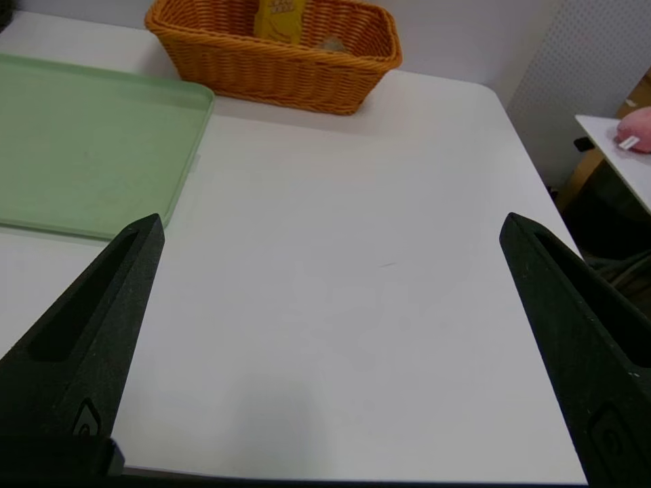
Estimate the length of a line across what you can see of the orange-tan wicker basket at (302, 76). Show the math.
Physical size ≈ 26.3 cm
Opposite edges: (170, 57), (401, 57)
Size in pixels = 401 - 170 = 231 px
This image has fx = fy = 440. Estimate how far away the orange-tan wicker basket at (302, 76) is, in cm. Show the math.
Distance from the camera = focal length · physical size / size in pixels = 440 · 26.3 / 231 = 50.1 cm
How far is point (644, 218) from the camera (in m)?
1.367
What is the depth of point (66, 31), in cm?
60.6
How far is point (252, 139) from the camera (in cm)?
49.4
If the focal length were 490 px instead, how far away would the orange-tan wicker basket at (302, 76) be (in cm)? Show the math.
Distance from the camera = focal length · physical size / size in pixels = 490 · 26.3 / 231 = 55.8 cm
